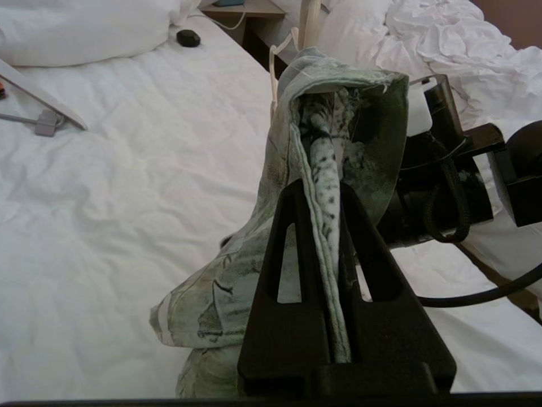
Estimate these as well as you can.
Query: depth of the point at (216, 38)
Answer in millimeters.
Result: 1046
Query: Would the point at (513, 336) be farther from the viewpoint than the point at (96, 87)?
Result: no
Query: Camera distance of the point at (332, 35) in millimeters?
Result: 1214
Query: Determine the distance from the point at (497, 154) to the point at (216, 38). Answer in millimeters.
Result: 955
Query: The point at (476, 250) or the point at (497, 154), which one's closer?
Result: point at (497, 154)
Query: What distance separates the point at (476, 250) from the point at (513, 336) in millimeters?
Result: 700
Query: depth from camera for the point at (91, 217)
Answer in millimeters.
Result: 526
